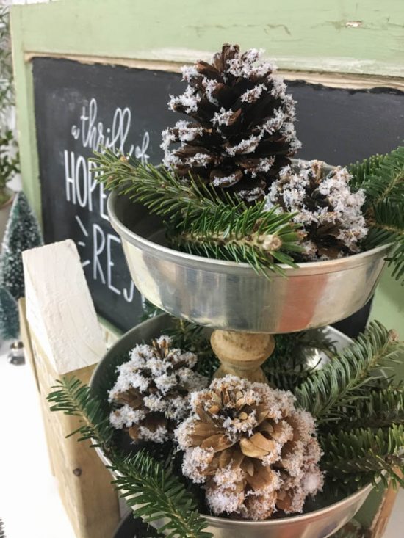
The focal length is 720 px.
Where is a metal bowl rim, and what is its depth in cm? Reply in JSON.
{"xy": [233, 266], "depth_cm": 45.0}
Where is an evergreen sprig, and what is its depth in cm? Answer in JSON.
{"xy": [205, 215], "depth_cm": 48.3}
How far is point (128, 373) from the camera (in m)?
0.617
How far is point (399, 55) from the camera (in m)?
0.647
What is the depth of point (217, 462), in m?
0.512
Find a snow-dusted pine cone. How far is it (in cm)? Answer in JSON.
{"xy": [232, 124], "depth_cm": 51.7}
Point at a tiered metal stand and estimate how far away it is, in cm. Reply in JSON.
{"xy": [246, 325], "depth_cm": 48.5}
